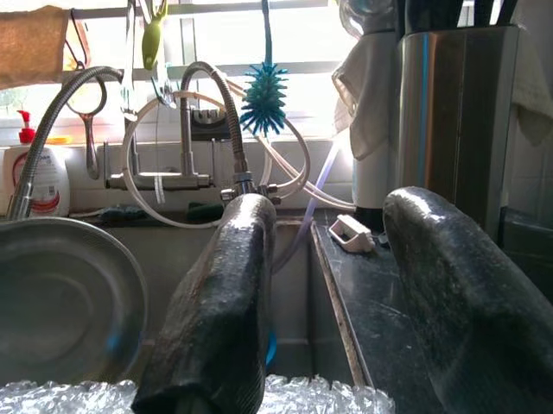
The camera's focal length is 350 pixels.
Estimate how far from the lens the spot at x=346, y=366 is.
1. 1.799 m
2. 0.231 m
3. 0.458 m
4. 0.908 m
2
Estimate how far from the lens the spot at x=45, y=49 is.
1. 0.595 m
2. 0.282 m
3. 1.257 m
1
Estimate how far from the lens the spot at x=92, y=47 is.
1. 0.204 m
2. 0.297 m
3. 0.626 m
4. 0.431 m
3
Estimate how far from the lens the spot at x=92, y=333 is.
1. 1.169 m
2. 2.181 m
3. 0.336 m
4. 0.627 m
3
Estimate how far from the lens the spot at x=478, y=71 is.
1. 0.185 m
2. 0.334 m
2
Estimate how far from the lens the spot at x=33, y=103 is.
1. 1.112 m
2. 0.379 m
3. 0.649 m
3
